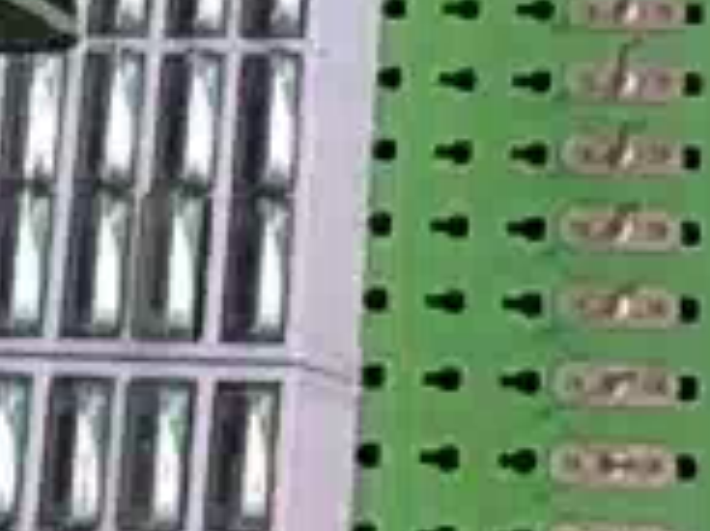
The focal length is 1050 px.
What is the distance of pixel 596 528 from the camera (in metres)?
0.625

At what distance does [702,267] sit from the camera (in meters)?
0.641

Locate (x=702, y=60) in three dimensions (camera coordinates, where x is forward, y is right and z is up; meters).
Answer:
(0.665, 0.228, 0.136)

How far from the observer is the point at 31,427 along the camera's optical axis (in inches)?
21.45

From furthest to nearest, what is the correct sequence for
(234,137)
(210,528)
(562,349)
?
(562,349) > (234,137) > (210,528)

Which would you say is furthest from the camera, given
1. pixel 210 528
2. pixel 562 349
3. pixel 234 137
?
pixel 562 349

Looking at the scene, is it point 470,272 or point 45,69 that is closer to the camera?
point 45,69

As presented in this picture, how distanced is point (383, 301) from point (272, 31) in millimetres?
210

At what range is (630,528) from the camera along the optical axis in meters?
0.620

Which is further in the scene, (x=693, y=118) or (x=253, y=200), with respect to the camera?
(x=693, y=118)

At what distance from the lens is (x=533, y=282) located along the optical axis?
0.661 metres

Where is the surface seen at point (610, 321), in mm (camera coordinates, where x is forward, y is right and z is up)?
(646, 162, -35)

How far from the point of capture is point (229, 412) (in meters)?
0.531

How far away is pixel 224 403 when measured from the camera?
53.2 cm

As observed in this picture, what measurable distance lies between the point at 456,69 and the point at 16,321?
316mm

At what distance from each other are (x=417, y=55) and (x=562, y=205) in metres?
0.141

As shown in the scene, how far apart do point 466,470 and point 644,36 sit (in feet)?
1.008

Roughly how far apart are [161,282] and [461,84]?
269 mm

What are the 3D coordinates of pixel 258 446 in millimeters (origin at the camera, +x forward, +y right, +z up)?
(515, -45, -88)

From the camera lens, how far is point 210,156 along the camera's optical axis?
1.817 ft

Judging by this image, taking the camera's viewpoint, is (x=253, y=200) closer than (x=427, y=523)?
Yes

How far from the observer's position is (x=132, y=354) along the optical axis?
542mm

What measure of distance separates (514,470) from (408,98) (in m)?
0.254
